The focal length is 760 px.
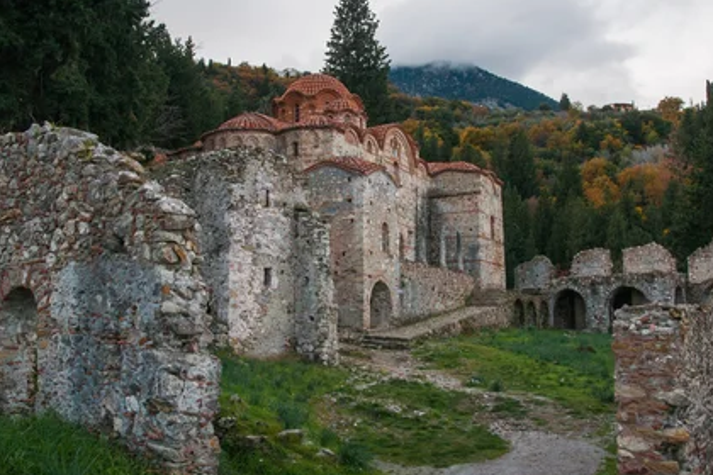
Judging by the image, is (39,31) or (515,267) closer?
(39,31)

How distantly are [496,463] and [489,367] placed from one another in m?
8.71

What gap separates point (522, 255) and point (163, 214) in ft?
156

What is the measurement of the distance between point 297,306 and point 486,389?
4.88 metres

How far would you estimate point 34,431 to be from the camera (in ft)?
21.6

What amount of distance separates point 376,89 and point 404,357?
33.9 metres

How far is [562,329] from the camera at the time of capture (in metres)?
36.6

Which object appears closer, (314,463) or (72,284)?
(72,284)

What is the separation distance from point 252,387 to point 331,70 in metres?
43.5

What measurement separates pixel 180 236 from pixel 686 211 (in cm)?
3945

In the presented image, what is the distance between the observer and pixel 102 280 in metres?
7.34

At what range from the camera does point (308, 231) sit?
18.4 meters

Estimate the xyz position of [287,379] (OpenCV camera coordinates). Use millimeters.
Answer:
(-1370, 2818, 15088)

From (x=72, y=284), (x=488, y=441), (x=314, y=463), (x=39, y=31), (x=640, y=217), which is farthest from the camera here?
(x=640, y=217)

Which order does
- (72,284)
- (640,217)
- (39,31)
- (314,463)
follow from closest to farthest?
(72,284) → (314,463) → (39,31) → (640,217)

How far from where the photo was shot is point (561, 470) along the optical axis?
10.4 meters

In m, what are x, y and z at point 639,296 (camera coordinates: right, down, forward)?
(14.67, 3.04, 39.68)

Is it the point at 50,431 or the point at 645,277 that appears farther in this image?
the point at 645,277

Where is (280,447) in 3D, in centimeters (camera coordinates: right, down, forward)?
(-93, 258, 935)

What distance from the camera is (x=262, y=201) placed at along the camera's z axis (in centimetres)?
1781

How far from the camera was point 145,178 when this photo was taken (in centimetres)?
766

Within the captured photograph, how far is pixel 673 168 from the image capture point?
231 ft

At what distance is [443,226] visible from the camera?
38.1 m
